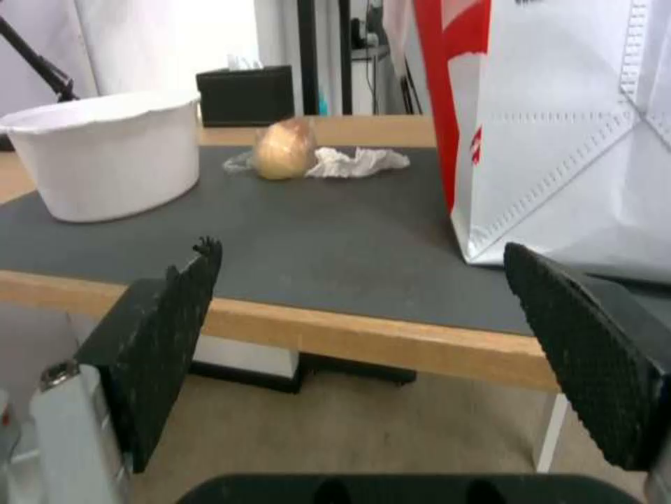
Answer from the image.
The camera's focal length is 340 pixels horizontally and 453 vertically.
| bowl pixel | (105, 153) |
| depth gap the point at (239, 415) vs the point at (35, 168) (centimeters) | 79.0 |
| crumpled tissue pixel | (356, 162) |
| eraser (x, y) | no eraser visible |
